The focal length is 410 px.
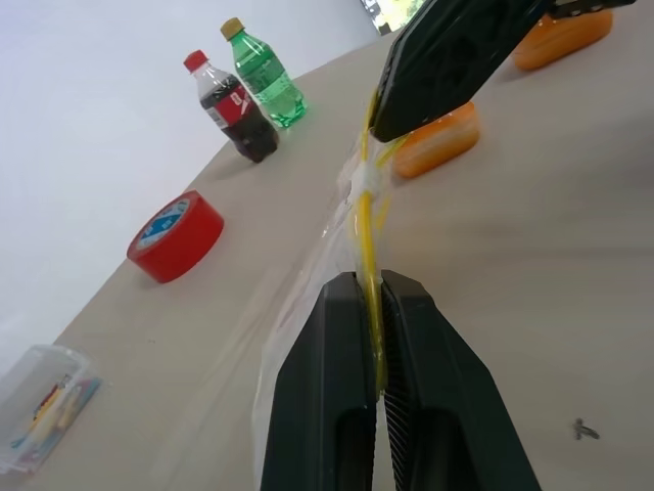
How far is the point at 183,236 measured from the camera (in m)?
0.451

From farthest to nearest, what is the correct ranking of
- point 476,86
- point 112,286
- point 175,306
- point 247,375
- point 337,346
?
point 112,286
point 175,306
point 247,375
point 476,86
point 337,346

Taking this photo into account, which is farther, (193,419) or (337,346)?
(193,419)

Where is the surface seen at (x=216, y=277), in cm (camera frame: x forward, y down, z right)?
(41.4, 3.0, -11.4)

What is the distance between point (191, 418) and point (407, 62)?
0.260m

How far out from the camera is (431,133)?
303 millimetres

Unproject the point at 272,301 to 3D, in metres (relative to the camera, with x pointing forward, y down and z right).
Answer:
(0.319, 0.042, -0.043)

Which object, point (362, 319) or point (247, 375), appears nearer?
point (362, 319)

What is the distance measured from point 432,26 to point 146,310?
0.440m

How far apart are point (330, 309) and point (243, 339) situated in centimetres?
24.5

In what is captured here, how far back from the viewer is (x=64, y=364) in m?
0.439

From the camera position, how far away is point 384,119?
0.422 ft

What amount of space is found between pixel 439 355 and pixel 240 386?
0.749 ft

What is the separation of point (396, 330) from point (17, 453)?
435 millimetres

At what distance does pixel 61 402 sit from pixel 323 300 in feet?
1.298

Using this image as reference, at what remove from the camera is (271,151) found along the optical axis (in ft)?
1.937

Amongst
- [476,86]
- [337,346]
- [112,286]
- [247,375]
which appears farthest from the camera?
[112,286]

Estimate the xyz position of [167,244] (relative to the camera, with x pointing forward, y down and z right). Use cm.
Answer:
(44.1, -0.4, -17.5)

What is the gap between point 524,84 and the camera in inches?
12.55

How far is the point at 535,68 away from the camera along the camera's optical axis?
0.333 meters

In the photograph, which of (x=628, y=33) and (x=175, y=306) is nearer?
(x=628, y=33)

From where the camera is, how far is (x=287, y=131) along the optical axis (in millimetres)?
620

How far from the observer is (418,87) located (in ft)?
0.401
